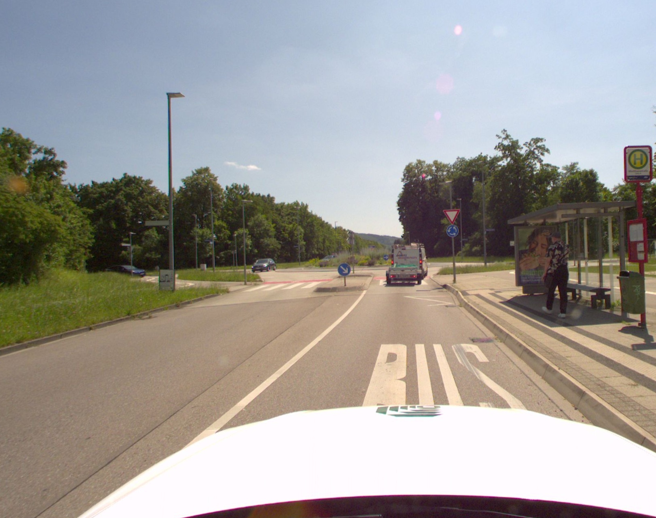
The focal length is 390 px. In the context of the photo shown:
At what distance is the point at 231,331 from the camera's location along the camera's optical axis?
9.16 m

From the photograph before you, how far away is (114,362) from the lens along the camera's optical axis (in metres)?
7.16

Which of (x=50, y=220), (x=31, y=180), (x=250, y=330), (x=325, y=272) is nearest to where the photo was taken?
(x=250, y=330)

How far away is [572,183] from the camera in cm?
5036

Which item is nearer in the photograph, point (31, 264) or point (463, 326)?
point (463, 326)

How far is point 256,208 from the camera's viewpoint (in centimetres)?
8161

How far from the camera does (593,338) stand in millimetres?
5409

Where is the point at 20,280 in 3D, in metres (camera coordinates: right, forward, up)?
(-15.65, 24.27, -1.10)

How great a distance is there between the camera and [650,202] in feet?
188

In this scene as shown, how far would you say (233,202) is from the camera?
8091 centimetres

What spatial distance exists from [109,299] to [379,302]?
8334mm

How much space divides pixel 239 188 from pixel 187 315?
71794mm

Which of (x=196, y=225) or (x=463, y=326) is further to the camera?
(x=196, y=225)

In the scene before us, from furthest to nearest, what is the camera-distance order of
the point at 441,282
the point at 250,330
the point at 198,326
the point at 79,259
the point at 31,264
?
the point at 79,259 → the point at 31,264 → the point at 441,282 → the point at 198,326 → the point at 250,330

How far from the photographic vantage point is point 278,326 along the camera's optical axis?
925 centimetres

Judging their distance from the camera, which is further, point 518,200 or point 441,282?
point 518,200

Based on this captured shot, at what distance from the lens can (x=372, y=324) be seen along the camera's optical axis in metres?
8.91

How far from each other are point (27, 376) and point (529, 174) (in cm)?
7013

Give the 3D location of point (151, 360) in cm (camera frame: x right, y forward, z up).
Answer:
(-269, 693, -159)

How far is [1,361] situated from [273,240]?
70.8 meters

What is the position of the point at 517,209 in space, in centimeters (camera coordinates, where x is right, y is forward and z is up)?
(2867, 5501, 734)

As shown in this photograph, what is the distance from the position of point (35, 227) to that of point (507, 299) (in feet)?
71.8

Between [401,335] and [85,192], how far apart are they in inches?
3343
